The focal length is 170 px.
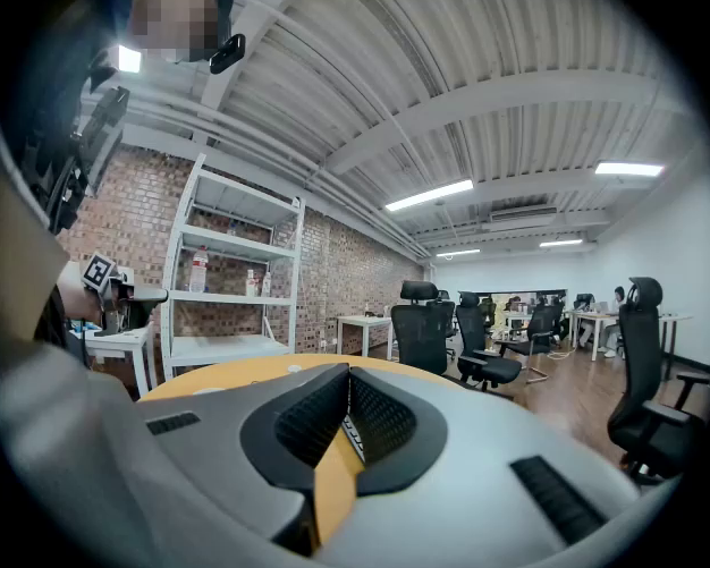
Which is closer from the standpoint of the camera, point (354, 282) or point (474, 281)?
point (354, 282)

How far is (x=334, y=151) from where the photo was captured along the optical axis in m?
1.876

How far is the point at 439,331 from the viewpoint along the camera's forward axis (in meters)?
1.286

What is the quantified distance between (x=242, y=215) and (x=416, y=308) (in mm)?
1879

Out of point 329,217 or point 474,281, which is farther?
point 474,281

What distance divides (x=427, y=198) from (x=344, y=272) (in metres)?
1.615

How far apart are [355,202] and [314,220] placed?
2.342 ft

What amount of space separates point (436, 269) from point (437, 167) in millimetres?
3045

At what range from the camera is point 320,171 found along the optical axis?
1.771m

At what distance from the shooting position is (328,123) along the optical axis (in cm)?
144.2

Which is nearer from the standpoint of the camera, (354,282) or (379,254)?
(354,282)

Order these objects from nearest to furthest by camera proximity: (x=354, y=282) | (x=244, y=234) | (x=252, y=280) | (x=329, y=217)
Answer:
(x=252, y=280), (x=244, y=234), (x=329, y=217), (x=354, y=282)

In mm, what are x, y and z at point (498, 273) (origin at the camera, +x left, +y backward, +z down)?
(-3454, -3438, -238)

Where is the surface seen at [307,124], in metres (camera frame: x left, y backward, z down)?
(0.522, -1.456, -1.778)

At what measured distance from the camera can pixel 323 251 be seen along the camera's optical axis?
2.444 meters

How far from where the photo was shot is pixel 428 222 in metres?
3.671

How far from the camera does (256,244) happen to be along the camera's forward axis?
3.791 ft

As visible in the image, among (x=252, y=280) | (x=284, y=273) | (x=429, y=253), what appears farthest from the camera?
(x=429, y=253)

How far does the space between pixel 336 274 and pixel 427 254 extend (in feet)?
10.019

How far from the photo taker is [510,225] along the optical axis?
2555mm

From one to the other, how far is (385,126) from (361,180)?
1112 millimetres

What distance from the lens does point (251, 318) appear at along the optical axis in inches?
64.58

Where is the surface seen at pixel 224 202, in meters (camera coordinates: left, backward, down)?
(1.142, -1.197, -0.710)
